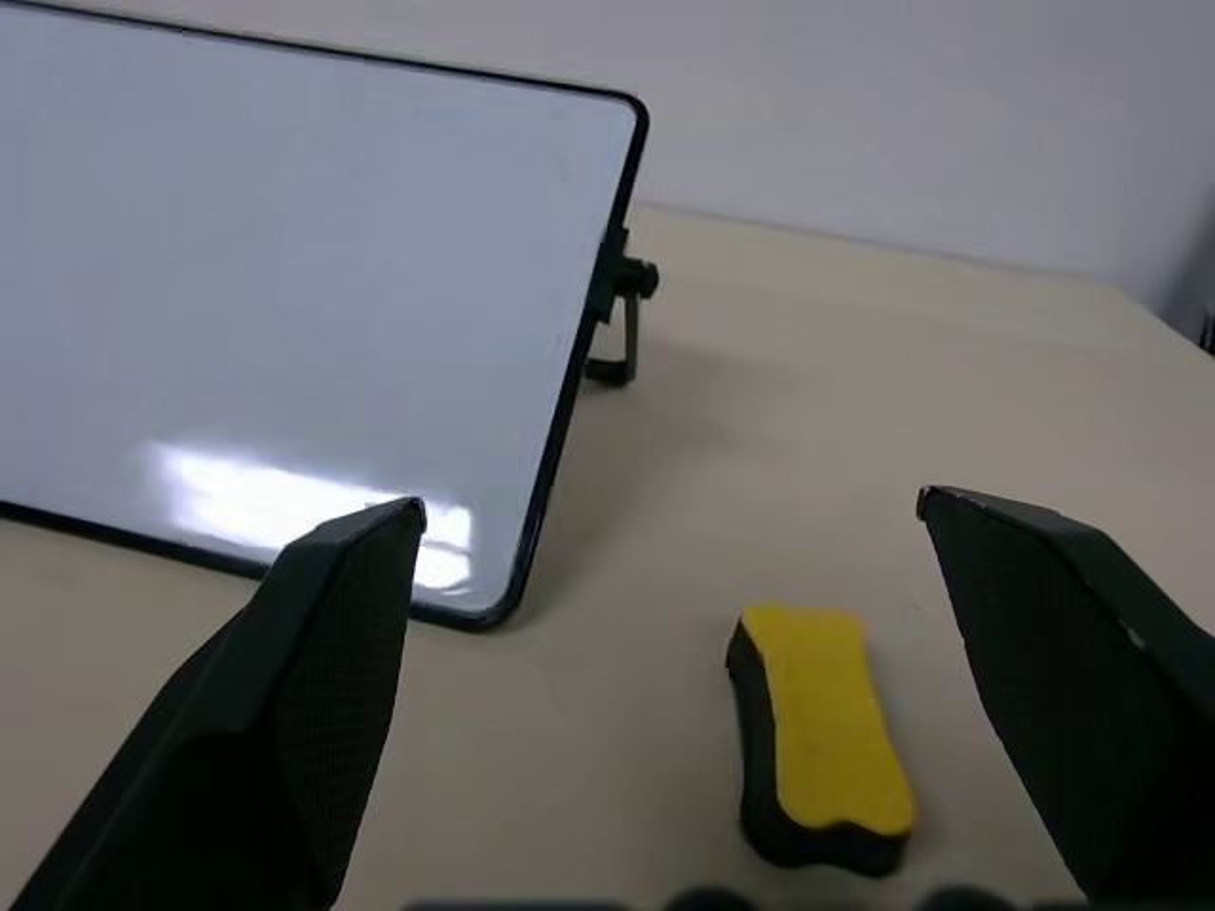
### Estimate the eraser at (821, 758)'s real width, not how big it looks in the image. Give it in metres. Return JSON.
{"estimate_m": 0.037}

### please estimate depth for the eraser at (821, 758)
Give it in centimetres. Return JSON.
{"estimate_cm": 18.5}

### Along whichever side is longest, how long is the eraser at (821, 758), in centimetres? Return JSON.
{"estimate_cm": 7.1}

